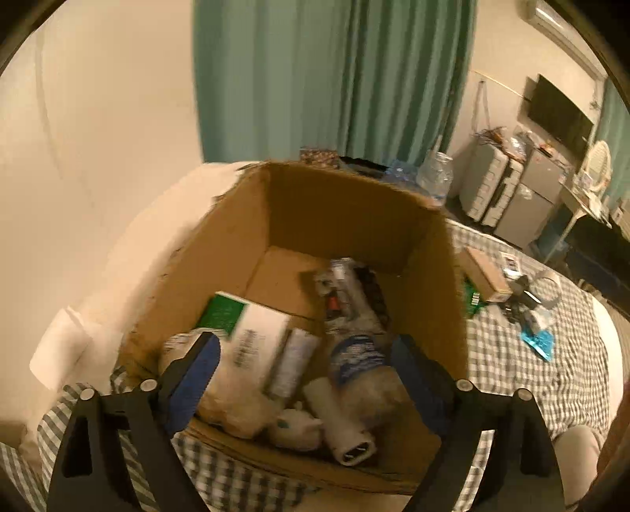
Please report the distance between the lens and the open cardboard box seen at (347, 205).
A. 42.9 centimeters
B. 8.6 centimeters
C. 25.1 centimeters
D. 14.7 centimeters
C.
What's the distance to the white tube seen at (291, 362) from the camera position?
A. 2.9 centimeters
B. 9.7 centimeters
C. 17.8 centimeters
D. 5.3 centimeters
C.
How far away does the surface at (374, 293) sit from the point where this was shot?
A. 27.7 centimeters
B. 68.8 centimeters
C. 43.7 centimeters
A.
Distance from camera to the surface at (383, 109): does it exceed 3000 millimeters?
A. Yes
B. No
B.
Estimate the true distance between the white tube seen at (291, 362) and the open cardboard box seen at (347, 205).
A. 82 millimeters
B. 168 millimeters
B.
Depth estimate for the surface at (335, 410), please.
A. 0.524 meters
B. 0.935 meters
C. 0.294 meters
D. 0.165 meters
D.
